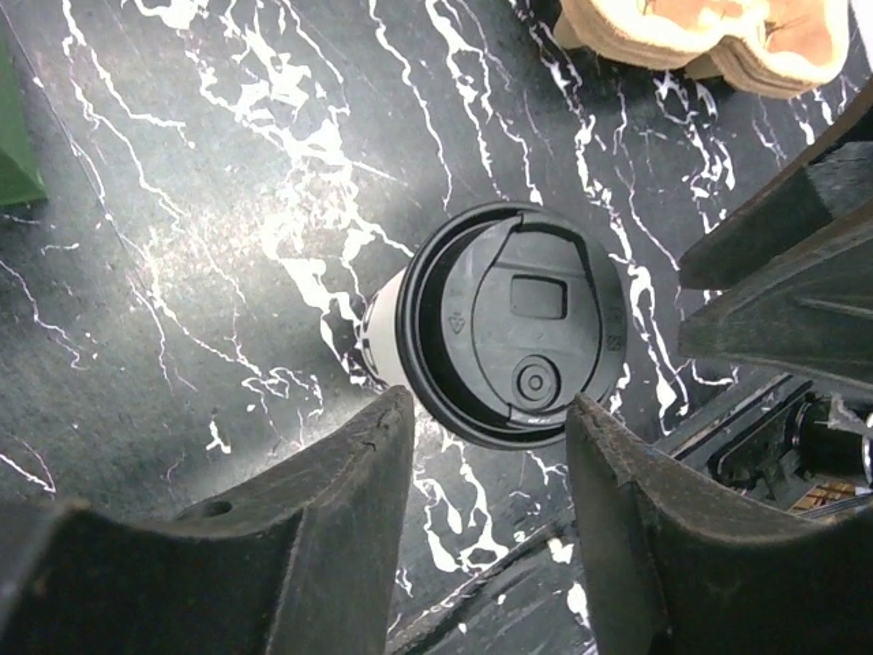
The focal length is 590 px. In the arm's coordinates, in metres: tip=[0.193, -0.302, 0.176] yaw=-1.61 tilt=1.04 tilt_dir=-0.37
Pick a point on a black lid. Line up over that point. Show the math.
Black lid: pixel (509, 314)
Going straight down, the gripper lands at: (335, 391)
Offset right in the picture ≈ 0.026 m
Offset up in the picture ≈ 0.027 m
Picture right, in the arm's axes = (cos(yaw), sin(yaw)) = (cos(-1.61), sin(-1.61)) = (-0.039, -0.999)
Picture up, in the arm's axes = (-sin(yaw), cos(yaw)) = (0.999, -0.039)
Move = offset right × picture right + offset up × picture up = 0.026 × (-0.039, -0.999) + 0.027 × (0.999, -0.039) = (0.026, -0.027) m
Goal = tip + move = (0.193, -0.302) + (0.026, -0.027) = (0.219, -0.329) m
Length of the move = √(0.026² + (-0.027)²) = 0.037 m
Lined up to begin with (within 0.02 m)? 0.037 ≥ 0.02, so no
